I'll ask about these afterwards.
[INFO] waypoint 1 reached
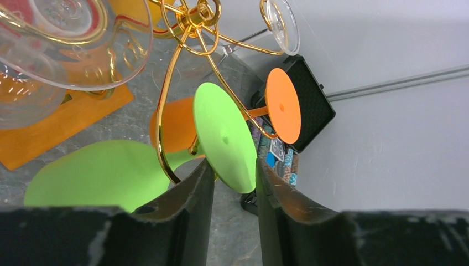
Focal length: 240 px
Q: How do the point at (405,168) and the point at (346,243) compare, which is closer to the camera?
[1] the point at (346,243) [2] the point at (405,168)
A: [1] the point at (346,243)
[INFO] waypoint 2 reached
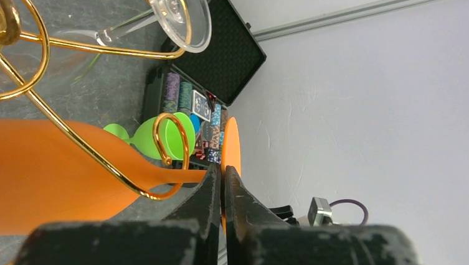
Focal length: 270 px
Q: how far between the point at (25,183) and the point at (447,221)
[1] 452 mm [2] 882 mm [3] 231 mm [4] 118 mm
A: [2] 882 mm
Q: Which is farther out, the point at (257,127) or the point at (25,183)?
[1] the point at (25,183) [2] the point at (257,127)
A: [2] the point at (257,127)
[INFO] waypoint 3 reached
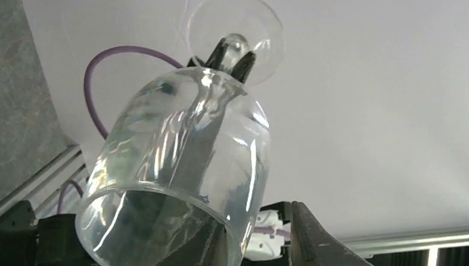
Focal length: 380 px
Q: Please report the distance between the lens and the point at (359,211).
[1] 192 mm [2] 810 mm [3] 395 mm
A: [2] 810 mm
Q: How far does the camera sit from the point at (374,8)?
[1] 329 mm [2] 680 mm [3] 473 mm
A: [2] 680 mm
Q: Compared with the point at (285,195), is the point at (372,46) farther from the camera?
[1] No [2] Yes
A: [1] No
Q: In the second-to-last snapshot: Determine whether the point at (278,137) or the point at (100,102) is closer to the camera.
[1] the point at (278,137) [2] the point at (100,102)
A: [2] the point at (100,102)
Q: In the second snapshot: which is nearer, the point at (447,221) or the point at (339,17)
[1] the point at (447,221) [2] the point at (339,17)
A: [1] the point at (447,221)
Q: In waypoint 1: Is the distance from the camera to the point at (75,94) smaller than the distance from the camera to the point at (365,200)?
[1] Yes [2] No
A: [1] Yes
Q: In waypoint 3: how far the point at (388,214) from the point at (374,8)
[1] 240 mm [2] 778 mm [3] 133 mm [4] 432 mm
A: [4] 432 mm
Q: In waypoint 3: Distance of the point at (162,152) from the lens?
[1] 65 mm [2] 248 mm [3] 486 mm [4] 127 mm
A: [4] 127 mm
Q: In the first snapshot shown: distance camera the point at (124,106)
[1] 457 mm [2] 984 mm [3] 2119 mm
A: [1] 457 mm
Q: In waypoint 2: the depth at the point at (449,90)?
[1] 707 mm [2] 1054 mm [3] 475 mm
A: [1] 707 mm
